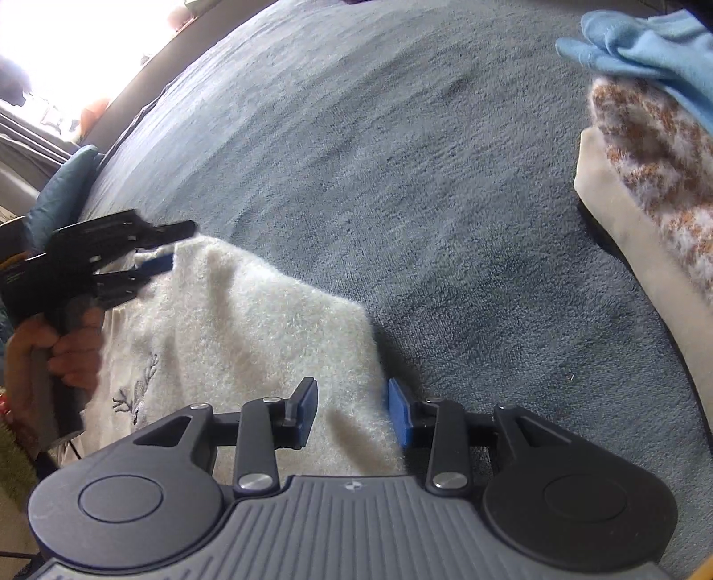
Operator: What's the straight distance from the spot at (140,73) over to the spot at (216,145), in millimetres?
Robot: about 1672 mm
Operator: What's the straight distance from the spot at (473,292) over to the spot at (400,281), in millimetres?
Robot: about 46 mm
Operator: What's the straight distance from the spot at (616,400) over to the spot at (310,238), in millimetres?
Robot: about 232 mm
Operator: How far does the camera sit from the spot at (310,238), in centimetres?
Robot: about 25.4 cm
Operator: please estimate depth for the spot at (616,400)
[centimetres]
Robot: about 12.3 cm
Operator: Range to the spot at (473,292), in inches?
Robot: about 7.0 in
